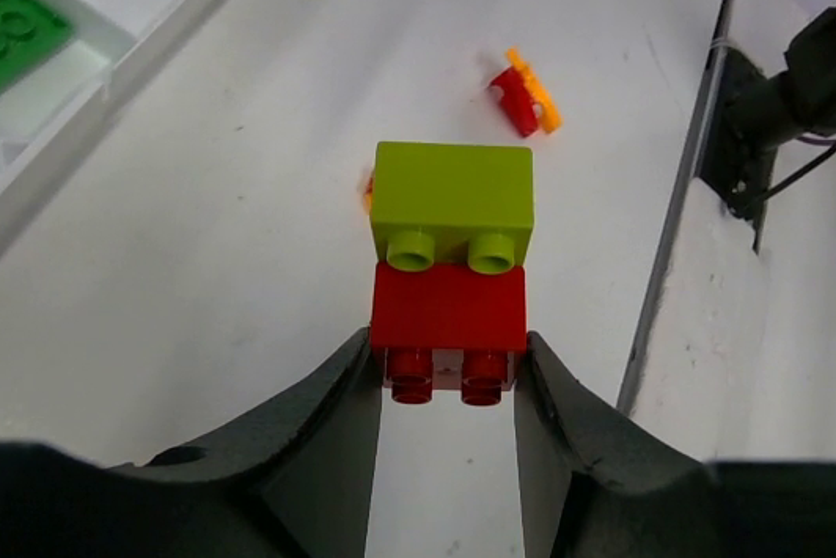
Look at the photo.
The camera is separated from the red lego at (447, 321) by 12.4 centimeters.
